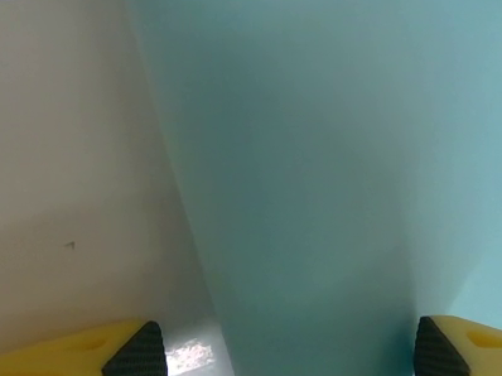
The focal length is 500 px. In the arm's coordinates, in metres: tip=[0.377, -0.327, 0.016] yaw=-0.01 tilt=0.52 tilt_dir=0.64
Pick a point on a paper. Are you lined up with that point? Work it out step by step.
Paper: at (333, 102)
Going straight down, the gripper lands at: (276, 325)
Error right in the image ≈ 0.012 m
Error up in the image ≈ 0.044 m
Image right, in the arm's axes = (cos(yaw), sin(yaw)) = (cos(-0.01), sin(-0.01)) = (1.000, -0.010)
Image up, in the arm's axes = (-sin(yaw), cos(yaw)) = (0.010, 1.000)
Move = error right · image right + error up · image up = 0.012 · (1.000, -0.010) + 0.044 · (0.010, 1.000) = (0.012, 0.044) m
Goal = tip + move = (0.377, -0.327) + (0.012, 0.044) = (0.389, -0.283) m
Length of the move = √(0.012² + 0.044²) = 0.046 m
Lined up (within 0.02 m)? 0.046 ≥ 0.02, so no
